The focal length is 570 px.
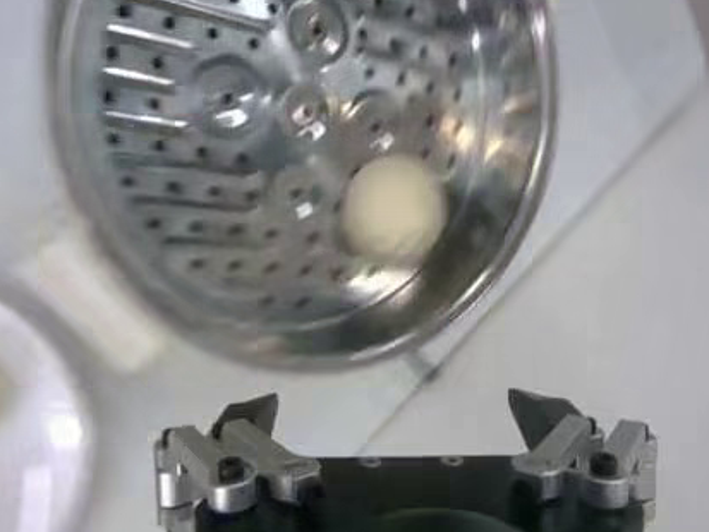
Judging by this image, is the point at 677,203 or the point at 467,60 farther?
the point at 677,203

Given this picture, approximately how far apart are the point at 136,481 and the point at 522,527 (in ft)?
1.495

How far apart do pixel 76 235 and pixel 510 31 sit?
0.295 meters

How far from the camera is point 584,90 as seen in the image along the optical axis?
0.635 m

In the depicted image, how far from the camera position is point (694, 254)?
60.0cm

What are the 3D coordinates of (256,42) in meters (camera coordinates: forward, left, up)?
(0.350, 0.059, 0.136)

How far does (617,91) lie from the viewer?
25.74 inches

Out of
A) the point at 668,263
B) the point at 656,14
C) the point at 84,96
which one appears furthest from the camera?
the point at 656,14

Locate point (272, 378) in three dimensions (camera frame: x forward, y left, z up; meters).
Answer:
(0.548, 0.078, -0.108)

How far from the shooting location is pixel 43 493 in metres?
0.468

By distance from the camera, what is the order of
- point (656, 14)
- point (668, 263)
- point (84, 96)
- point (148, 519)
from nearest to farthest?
point (84, 96) → point (148, 519) → point (668, 263) → point (656, 14)

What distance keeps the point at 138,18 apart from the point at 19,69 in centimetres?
16.7

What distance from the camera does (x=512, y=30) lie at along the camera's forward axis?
37.5 centimetres

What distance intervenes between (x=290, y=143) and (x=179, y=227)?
0.291 ft

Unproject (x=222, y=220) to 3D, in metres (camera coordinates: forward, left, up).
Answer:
(0.362, 0.083, 0.029)

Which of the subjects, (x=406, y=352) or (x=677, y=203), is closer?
(x=406, y=352)

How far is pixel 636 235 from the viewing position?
63.6cm

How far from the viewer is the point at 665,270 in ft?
1.996

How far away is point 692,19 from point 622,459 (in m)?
0.750

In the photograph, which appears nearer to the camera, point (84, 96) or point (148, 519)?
point (84, 96)

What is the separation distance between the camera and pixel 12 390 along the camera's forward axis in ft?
1.473

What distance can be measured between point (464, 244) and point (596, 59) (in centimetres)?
39.6

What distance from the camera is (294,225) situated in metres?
0.383
